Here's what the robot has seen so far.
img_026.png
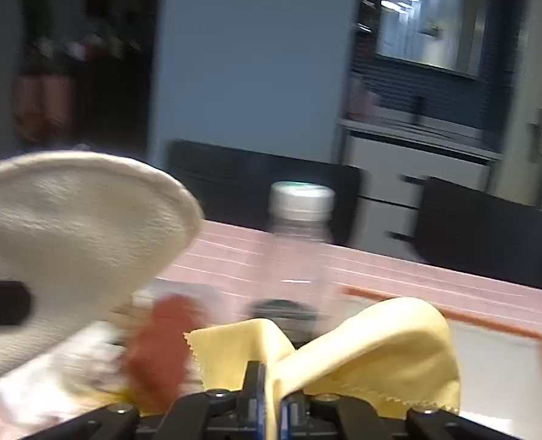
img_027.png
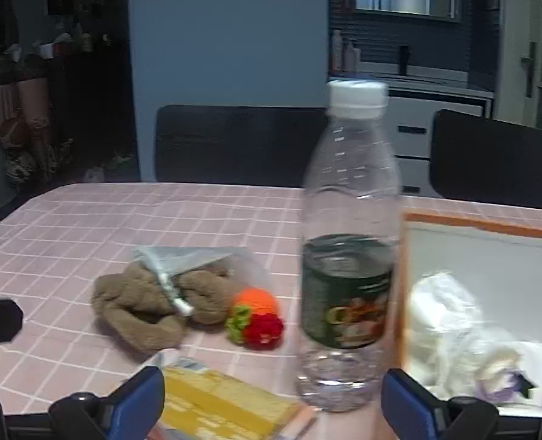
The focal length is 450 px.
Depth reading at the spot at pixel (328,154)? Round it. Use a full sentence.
Relative to the camera, the spot at pixel (328,154) sits at a depth of 0.3 m.
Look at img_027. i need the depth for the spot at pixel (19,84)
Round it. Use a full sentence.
In camera coordinates, the spot at pixel (19,84) has a depth of 2.6 m.
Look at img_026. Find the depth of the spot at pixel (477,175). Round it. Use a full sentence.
The spot at pixel (477,175) appears at a camera distance of 2.0 m.
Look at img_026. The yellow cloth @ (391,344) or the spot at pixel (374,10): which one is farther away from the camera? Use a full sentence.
Seen from the camera, of the yellow cloth @ (391,344) and the spot at pixel (374,10) the further one is the spot at pixel (374,10).
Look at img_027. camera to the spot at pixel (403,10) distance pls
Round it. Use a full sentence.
The depth of the spot at pixel (403,10) is 2.3 m.
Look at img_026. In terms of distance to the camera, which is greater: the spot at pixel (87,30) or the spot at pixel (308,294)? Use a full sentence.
Of the spot at pixel (87,30) and the spot at pixel (308,294), the more remote from the camera is the spot at pixel (87,30).
